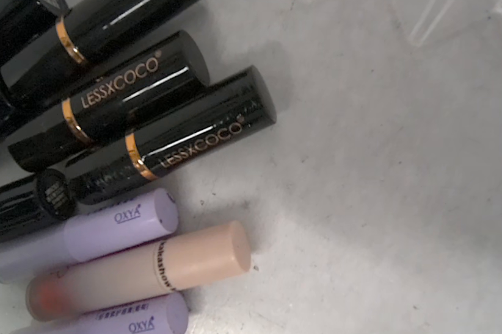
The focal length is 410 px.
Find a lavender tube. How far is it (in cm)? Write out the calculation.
Position in the image: (141, 219)
Endpoints: (76, 217), (90, 259)
Apparent size = √((90 − 76)² + (259 − 217)²) = 44 px
Actual size ≈ 1.7 cm
Depth = focal length × actual size ÷ apparent size = 410 × 1.7 ÷ 44 = 15.8 cm
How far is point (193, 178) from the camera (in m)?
0.161
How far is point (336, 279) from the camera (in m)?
0.153
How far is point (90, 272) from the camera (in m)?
0.161
